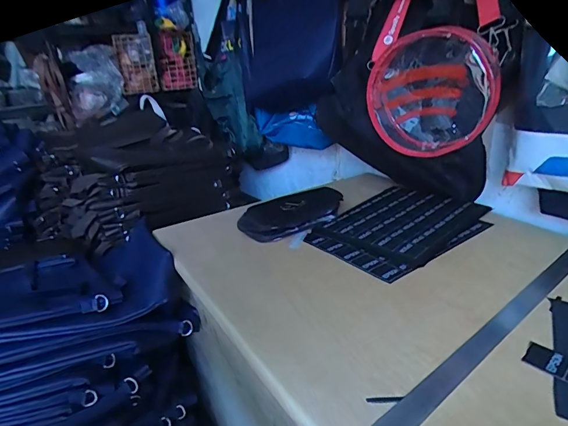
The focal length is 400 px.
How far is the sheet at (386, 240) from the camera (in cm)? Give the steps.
Endpoints: (304, 240), (491, 224)
Physical size ≈ 35.3 cm
Size in the image = sqrt((491 - 304)^2 + (240 - 224)^2) = 188 px
Distance = focal length * physical size / size in the image = 400 * 35.3 / 188 = 75.1 cm
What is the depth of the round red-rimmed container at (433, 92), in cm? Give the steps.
Endpoints: (365, 93), (500, 93)
Physical size ≈ 23.7 cm
Size in the image = 500 - 365 = 135 px
Distance = focal length * physical size / size in the image = 400 * 23.7 / 135 = 70.2 cm
